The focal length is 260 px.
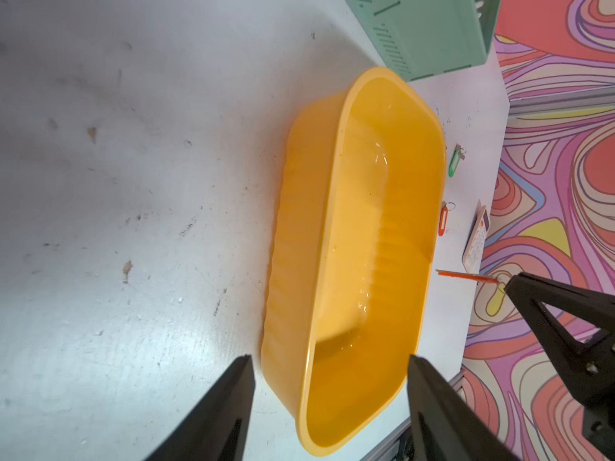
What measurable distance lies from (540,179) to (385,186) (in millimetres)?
663

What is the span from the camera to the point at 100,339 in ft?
0.452

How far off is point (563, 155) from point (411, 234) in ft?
2.259

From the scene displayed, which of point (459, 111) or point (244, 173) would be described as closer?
point (244, 173)

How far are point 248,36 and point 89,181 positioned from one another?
11.8 centimetres

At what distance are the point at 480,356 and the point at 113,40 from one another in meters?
0.909

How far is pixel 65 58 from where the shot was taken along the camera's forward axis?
11.5 centimetres

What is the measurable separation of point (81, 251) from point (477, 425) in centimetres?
16.4

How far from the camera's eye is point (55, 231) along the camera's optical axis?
0.121 meters

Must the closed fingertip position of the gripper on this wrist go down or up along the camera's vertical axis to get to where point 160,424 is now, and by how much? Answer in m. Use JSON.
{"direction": "down", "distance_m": 0.059}

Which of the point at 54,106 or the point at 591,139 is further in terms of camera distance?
the point at 591,139

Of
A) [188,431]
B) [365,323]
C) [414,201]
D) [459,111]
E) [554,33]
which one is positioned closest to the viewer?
[188,431]

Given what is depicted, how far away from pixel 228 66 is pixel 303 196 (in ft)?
0.277

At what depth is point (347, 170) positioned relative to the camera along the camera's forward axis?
239mm

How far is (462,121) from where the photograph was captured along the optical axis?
0.432m

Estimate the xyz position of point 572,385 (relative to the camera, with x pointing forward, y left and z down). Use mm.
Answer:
(169, -188, 103)

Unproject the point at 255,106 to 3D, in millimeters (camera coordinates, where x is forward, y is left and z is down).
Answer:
(172, 33, -77)

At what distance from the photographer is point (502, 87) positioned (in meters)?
0.589

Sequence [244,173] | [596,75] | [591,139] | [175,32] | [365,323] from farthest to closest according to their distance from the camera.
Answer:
[591,139]
[596,75]
[365,323]
[244,173]
[175,32]

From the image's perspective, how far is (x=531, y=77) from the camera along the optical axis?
23.18 inches

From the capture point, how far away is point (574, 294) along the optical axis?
175mm

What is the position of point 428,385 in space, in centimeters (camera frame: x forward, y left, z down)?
(7.6, -3.7, 4.4)

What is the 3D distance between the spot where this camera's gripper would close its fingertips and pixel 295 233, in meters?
0.088

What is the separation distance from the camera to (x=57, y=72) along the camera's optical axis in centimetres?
11.4

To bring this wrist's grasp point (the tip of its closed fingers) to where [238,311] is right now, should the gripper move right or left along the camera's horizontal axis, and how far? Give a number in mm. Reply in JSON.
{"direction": "left", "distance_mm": 56}

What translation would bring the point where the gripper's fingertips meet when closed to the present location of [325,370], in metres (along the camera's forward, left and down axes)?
(0.156, -0.011, 0.078)
